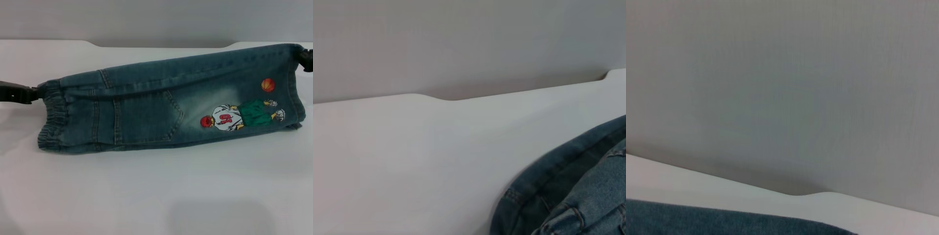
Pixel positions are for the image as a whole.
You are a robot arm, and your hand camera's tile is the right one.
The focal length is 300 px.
### Can you tell how far the grey wall at <782, 73> is from the camera (cm)?
Around 32.6 centimeters

### Which is the far one, pixel <929, 29> or pixel <732, 48>?
Pixel <732, 48>

### From the camera, how far is pixel <845, 198> (cm)?
Around 37.2 centimeters

### Along the viewing direction, how far away is pixel <633, 173> (cm)?
Around 44.5 centimeters

### When you look at this photo, can you tell me which of the two, pixel <849, 8> or pixel <803, 206>, is positioned farther away from the camera that took it?
Pixel <803, 206>

### How far is the grey wall at <782, 73> located from pixel <845, 198> (cm)?
Around 17.5 centimeters

